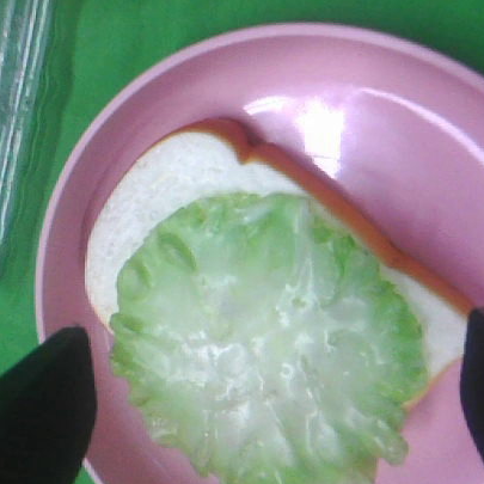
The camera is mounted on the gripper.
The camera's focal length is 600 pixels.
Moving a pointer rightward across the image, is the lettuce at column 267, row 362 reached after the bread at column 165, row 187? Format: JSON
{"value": "yes"}
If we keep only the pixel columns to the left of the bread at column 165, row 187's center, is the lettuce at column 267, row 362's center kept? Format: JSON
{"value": "no"}
